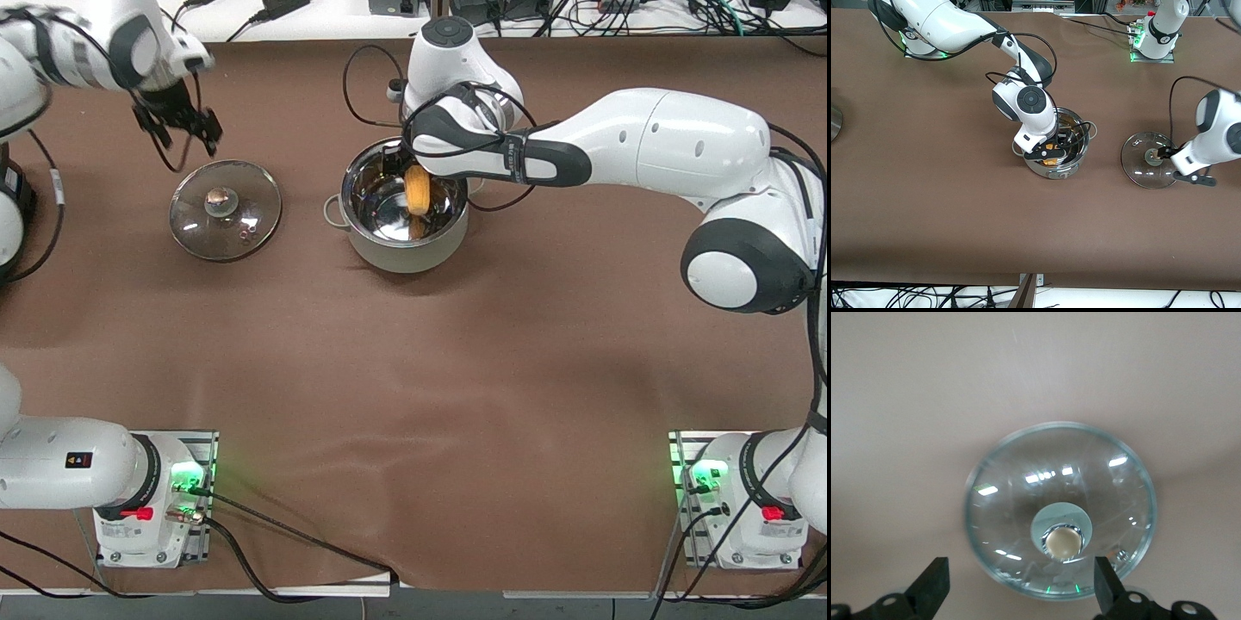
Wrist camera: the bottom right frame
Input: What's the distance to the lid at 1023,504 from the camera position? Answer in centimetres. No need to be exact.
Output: 31 centimetres
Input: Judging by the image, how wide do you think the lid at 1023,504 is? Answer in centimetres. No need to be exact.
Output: 24 centimetres
